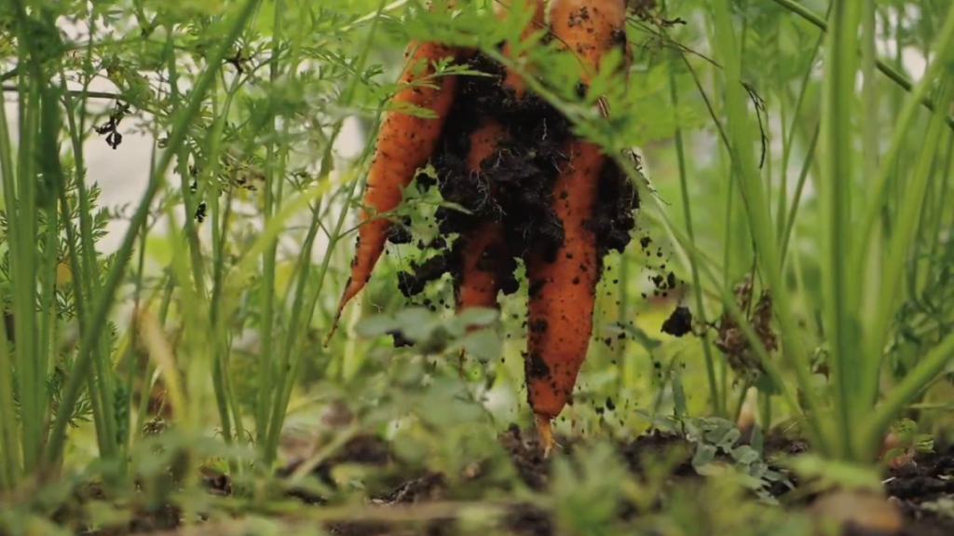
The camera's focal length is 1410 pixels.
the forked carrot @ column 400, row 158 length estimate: 5.3 inches
